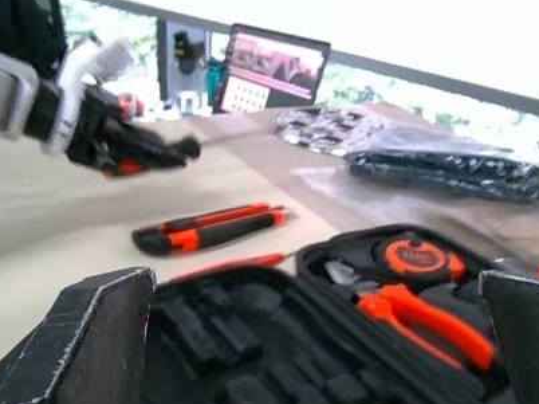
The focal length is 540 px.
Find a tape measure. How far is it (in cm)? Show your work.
Position in the image: (406, 255)
Endpoints: (383, 242), (457, 279)
Apparent span = √((457 − 383)² + (279 − 242)²) = 83 px
Actual span ≈ 6.8 cm
Depth = focal length × actual span ÷ apparent span = 540 × 6.8 ÷ 83 = 44.2 cm
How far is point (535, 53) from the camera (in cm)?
92.8
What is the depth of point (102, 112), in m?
0.469
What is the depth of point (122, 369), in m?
0.083
